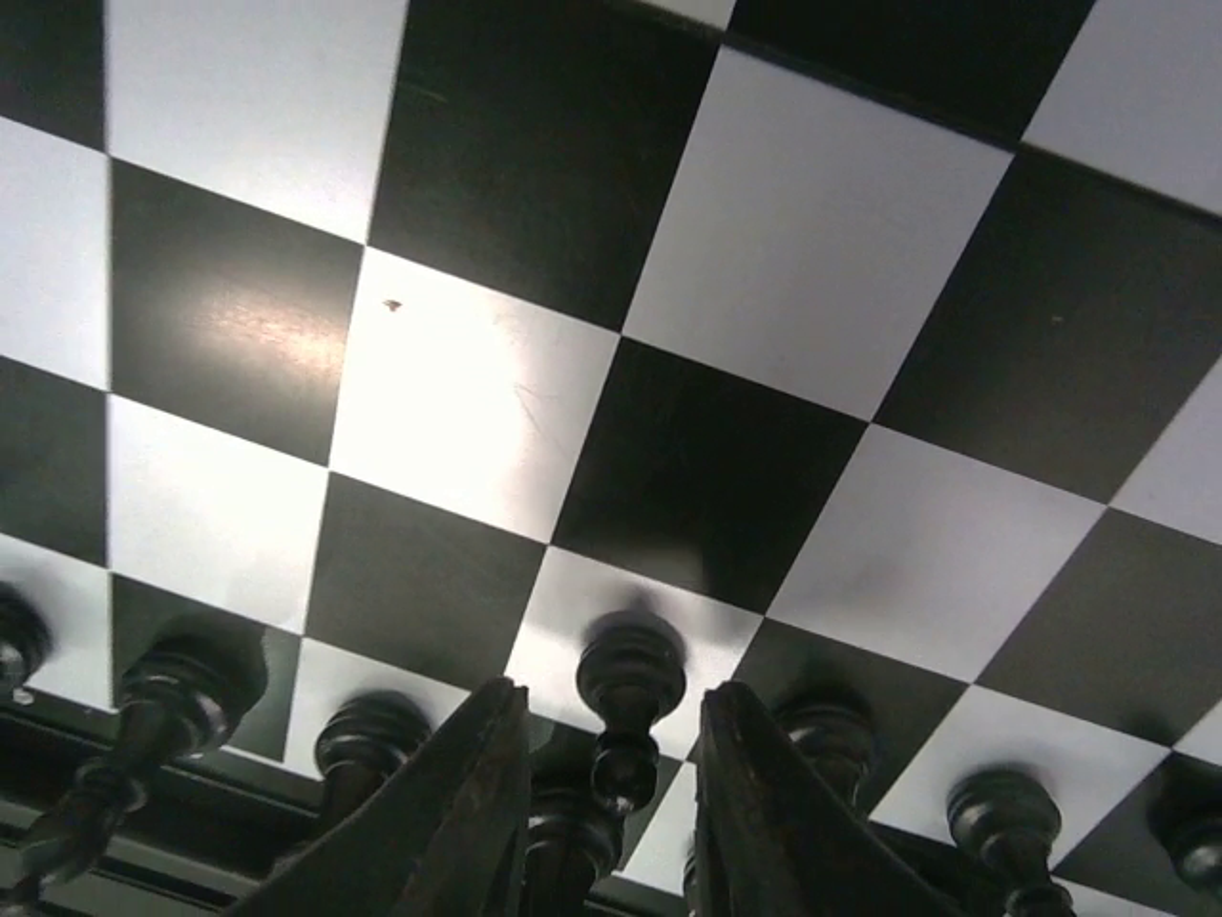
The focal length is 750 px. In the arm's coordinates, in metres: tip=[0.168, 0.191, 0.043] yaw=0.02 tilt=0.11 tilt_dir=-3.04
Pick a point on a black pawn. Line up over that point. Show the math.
Black pawn: pixel (1003, 816)
Going straight down, the gripper lands at: (624, 697)
Offset right in the picture ≈ 0.056 m
Offset up in the picture ≈ -0.022 m
Picture right, in the arm's axes = (cos(yaw), sin(yaw)) = (cos(0.02), sin(0.02)) = (1.000, 0.020)
Picture up, in the arm's axes = (-sin(yaw), cos(yaw)) = (-0.020, 1.000)
Move = offset right × picture right + offset up × picture up = 0.056 × (1.000, 0.020) + (-0.022) × (-0.020, 1.000) = (0.056, -0.021) m
Goal = tip + move = (0.168, 0.191) + (0.056, -0.021) = (0.224, 0.170) m
Length of the move = √(0.056² + (-0.021)²) = 0.060 m
Already lined up (within 0.02 m)? 0.060 ≥ 0.02, so no
